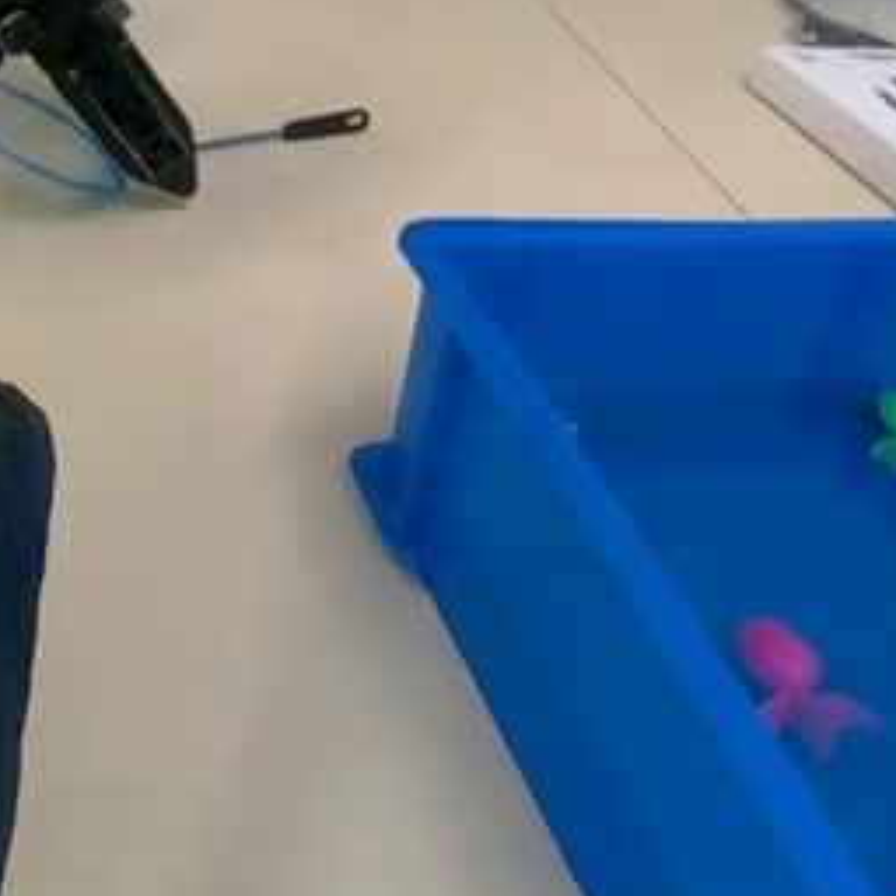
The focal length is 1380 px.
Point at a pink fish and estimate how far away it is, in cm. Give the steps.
Pixel: (782, 659)
Edge pixels: (739, 633), (838, 737)
Size in the image = √((838 − 739)² + (737 − 633)²) = 144 px
Actual size ≈ 3.4 cm
Depth = focal length × actual size ÷ size in the image = 1380 × 3.4 ÷ 144 = 32.6 cm
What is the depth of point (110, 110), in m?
0.451
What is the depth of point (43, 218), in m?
0.454
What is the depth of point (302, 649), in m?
0.325
